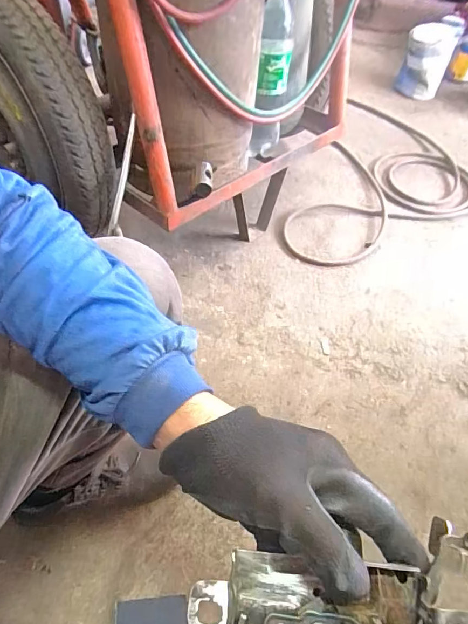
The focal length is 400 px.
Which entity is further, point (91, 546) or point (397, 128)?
point (397, 128)

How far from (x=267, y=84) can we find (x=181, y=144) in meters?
0.26

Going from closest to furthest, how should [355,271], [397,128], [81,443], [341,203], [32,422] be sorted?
[32,422], [81,443], [355,271], [341,203], [397,128]

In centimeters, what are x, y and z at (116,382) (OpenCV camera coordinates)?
(-7.8, 4.8, 25.3)

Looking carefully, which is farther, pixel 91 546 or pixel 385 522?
pixel 91 546

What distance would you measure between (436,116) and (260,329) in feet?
4.33

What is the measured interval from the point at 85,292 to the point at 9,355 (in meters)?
0.13

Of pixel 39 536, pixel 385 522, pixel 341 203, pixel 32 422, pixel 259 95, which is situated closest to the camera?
pixel 385 522

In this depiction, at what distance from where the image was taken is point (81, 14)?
1.07 meters

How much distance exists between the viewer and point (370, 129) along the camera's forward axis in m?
1.61

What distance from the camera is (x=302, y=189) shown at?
1.33 m

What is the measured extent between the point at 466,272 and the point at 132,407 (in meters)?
1.17

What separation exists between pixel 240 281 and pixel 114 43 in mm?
566

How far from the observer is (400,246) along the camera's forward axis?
121.7cm

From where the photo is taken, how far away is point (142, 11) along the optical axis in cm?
68.2

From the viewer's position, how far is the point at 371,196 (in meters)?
1.34

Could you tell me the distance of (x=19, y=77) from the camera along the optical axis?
0.72 metres

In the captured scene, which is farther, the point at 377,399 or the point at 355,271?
the point at 355,271

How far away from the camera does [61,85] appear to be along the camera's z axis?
0.71 m

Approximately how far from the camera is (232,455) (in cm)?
22.6

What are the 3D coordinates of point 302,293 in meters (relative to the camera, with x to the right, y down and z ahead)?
(0.165, -0.035, 1.066)

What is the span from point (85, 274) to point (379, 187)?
1.31m

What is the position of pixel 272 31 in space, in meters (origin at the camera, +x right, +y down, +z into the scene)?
(0.072, -0.597, 0.960)
